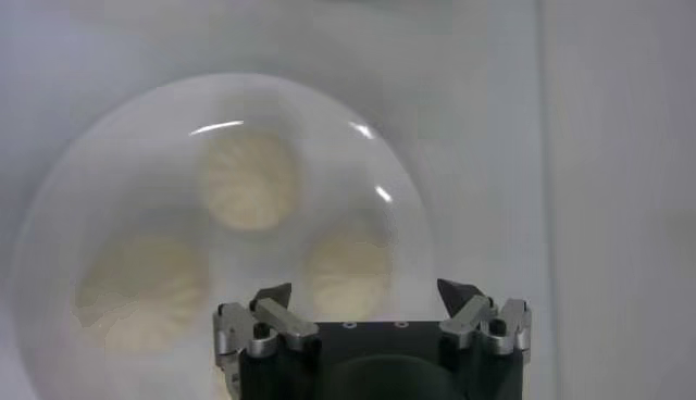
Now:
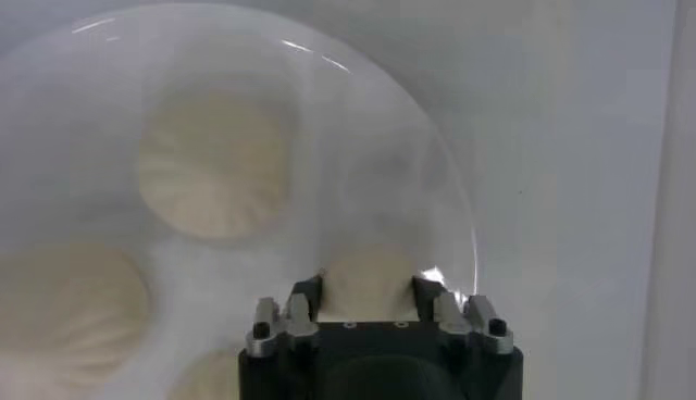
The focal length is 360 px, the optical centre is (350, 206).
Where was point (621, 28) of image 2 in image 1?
[484, 94]
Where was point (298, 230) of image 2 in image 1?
[293, 230]
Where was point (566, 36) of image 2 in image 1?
[451, 98]
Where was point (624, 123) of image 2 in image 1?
[495, 152]
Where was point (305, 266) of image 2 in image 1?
[299, 255]
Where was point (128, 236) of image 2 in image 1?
[175, 239]
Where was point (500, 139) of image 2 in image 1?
[419, 165]
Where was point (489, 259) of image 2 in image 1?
[421, 246]
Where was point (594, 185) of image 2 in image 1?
[482, 193]
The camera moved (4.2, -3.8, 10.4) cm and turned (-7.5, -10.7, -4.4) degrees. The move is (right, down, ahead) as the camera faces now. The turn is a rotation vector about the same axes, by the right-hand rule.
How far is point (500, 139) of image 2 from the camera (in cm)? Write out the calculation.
In image 1: (419, 165)
Lens distortion: small
Without the rotation = (419, 165) rotated by (7.5, 10.7, 4.4) degrees = (500, 121)
Disparity in y = 121 - 139 = -18 px
Pixels from centre = 121 - 206 = -85 px
Depth = (focal length * move down - pixels from centre * move ahead) / disparity = (360 * (-3.8) - (-85) * 10.4) / (-18) = (-1368 - (-884)) / (-18) = -484 / (-18) = 26.9 cm
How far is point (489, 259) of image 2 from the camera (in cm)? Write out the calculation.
In image 1: (421, 246)
Lens distortion: small
Without the rotation = (421, 246) rotated by (7.5, 10.7, 4.4) degrees = (492, 208)
Disparity in y = 208 - 259 = -51 px
Pixels from centre = 208 - 206 = 2 px
Depth = (focal length * move down - pixels from centre * move ahead) / disparity = (360 * (-3.8) - 2 * 10.4) / (-51) = (-1368 - 20.8) / (-51) = -1388.8 / (-51) = 27.2 cm
